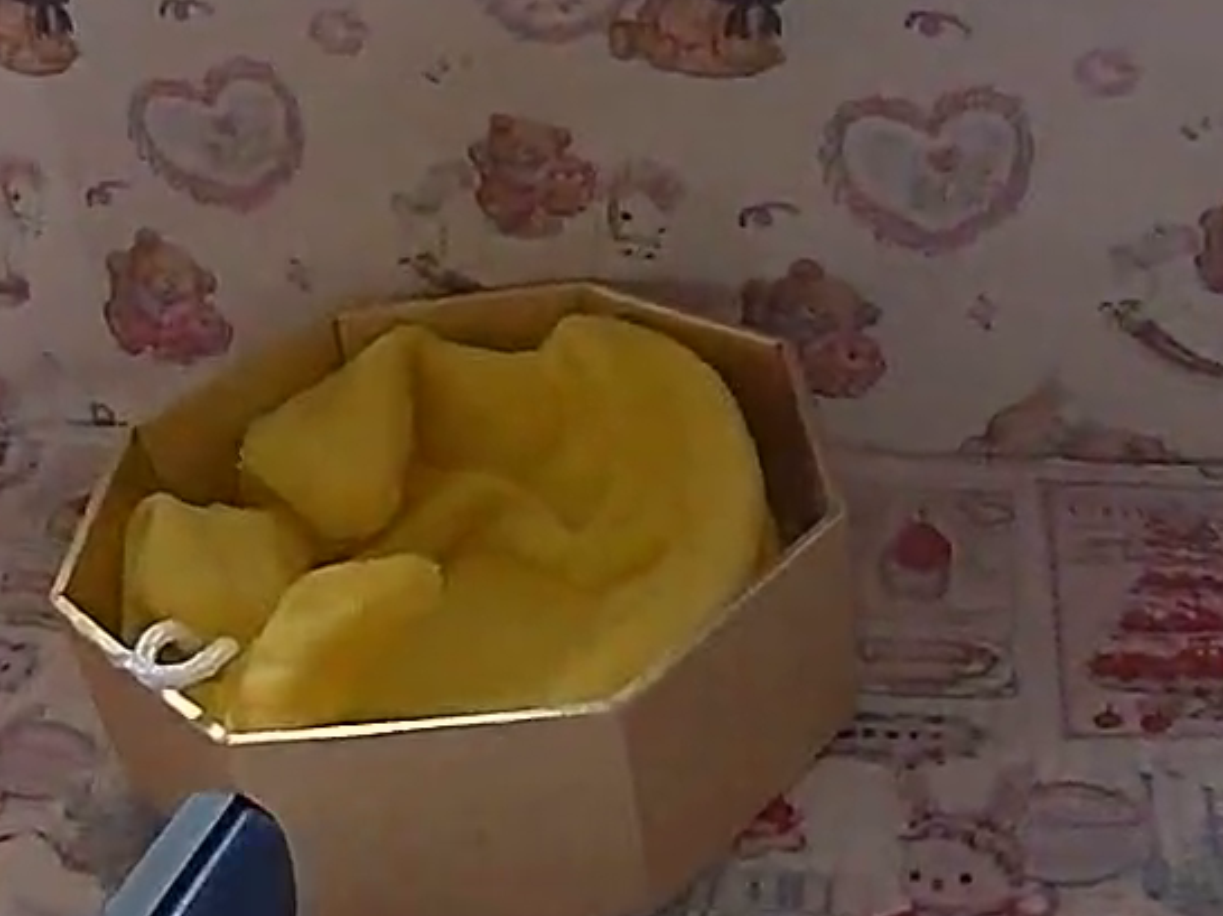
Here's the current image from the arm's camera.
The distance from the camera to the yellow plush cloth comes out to 24 centimeters.
